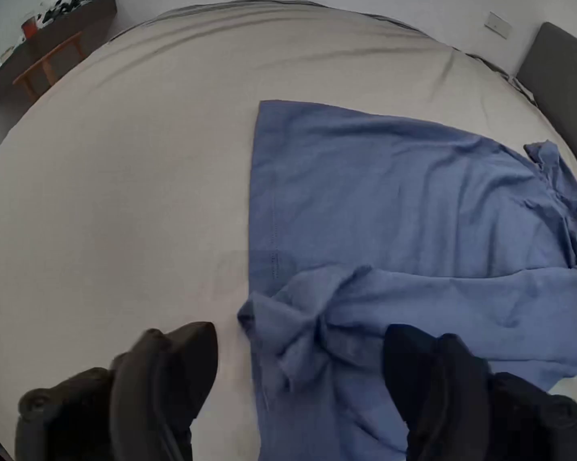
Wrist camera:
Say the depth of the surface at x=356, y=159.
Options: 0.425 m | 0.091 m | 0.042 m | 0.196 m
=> 0.196 m
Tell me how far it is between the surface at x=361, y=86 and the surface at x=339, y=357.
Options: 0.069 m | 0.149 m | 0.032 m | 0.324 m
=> 0.324 m
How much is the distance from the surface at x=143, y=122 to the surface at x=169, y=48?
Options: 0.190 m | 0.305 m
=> 0.305 m
